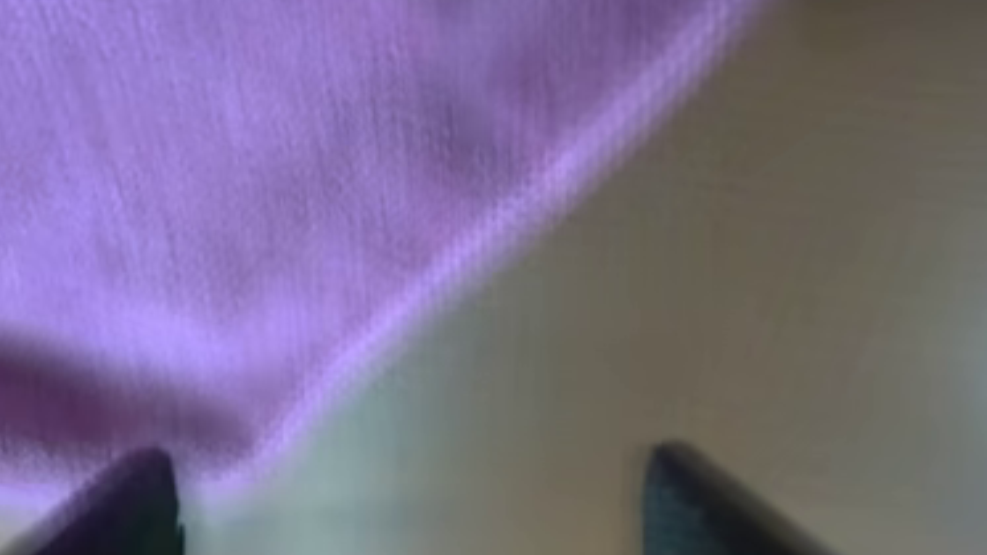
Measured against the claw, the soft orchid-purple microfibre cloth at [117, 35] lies left.
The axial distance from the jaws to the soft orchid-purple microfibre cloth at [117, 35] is 6.7cm.
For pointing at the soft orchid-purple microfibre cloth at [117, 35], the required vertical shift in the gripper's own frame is up.
